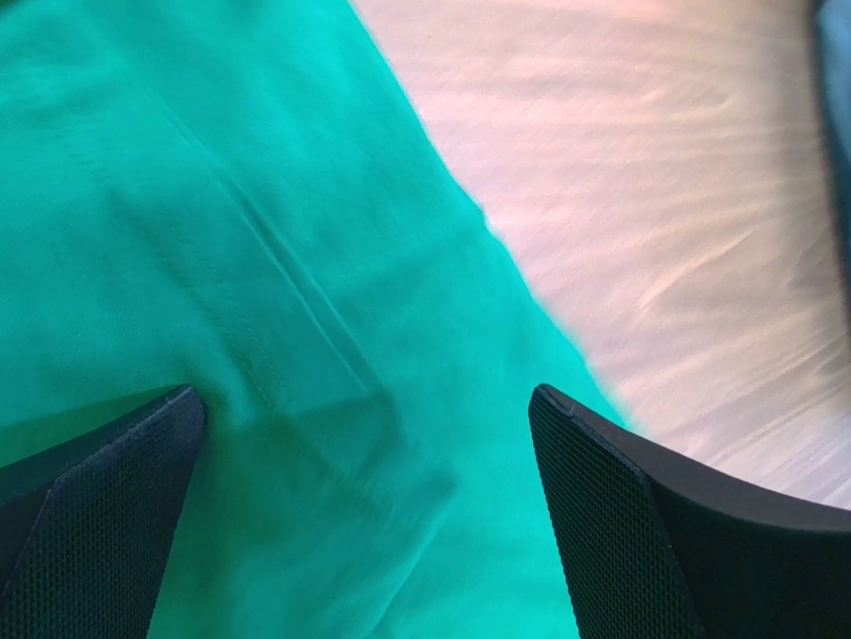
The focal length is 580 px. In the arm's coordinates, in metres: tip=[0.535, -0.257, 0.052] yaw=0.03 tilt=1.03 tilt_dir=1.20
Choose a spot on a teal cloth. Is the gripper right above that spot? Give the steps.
Teal cloth: pixel (142, 205)
Going straight down, the gripper lands at: (325, 392)
Error right in the image ≈ -0.050 m
Error up in the image ≈ 0.049 m
Image right, in the arm's axes = (cos(yaw), sin(yaw)) = (cos(0.03), sin(0.03)) = (1.000, 0.030)
Image up, in the arm's axes = (-sin(yaw), cos(yaw)) = (-0.030, 1.000)
Move = error right * image right + error up * image up = -0.050 * (1.000, 0.030) + 0.049 * (-0.030, 1.000) = (-0.051, 0.048) m
New position = tip + move = (0.535, -0.257) + (-0.051, 0.048) = (0.484, -0.209) m
Distance to move = sqrt((-0.051)^2 + 0.048^2) = 0.070 m
Lined up (within 0.02 m)? 0.070 >= 0.02, so no
